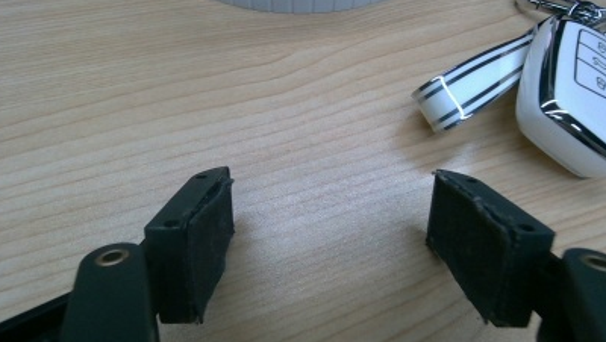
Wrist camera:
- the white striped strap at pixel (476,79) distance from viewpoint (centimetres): 11
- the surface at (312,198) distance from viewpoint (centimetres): 11
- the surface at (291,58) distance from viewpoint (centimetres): 15
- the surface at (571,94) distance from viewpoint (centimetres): 11
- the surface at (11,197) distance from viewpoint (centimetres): 11
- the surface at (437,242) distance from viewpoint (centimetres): 10
